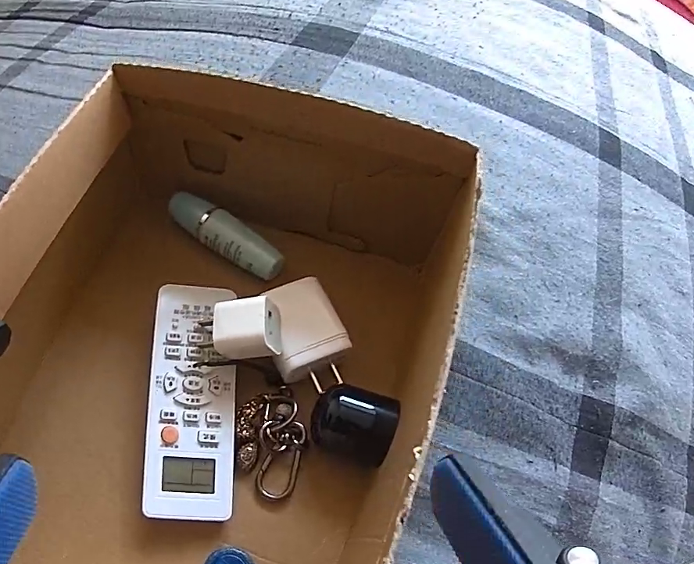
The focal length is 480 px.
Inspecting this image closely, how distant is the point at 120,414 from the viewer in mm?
251

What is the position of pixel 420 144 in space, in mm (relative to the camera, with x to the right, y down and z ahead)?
(40, -71, 243)

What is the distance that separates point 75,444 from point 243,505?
0.352 feet

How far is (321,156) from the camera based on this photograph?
10.60 inches

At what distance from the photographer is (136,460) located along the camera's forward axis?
24.0cm

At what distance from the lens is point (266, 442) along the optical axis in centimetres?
25.3

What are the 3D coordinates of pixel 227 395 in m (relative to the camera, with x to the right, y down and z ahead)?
(-0.064, 0.062, 0.250)

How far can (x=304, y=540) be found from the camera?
9.17 inches

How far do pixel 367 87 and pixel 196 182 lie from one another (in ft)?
0.647

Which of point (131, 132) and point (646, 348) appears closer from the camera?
point (131, 132)

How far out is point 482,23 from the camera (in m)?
0.517

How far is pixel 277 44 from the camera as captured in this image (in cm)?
44.1

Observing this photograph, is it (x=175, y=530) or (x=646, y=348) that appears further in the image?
(x=646, y=348)

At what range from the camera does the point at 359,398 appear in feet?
0.806

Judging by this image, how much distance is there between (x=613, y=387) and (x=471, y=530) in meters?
0.274

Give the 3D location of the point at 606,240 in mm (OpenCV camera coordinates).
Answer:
(227, -39, 372)

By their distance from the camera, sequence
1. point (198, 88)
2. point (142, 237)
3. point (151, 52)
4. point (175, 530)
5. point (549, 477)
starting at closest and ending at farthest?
point (175, 530) < point (198, 88) < point (549, 477) < point (142, 237) < point (151, 52)

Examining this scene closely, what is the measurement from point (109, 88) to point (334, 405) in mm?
223

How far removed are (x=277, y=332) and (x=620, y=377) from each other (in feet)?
0.826

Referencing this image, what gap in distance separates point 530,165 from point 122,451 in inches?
15.28

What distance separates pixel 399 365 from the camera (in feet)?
0.949

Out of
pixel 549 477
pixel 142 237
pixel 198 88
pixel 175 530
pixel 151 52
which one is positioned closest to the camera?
pixel 175 530
